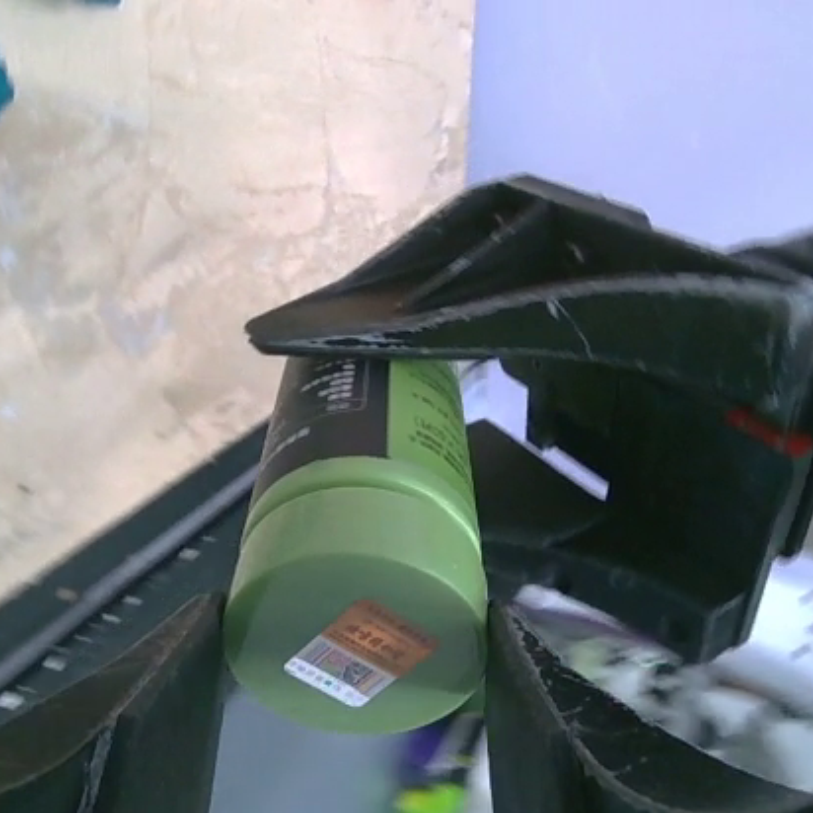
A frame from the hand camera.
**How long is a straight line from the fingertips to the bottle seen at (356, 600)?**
~0.017 m

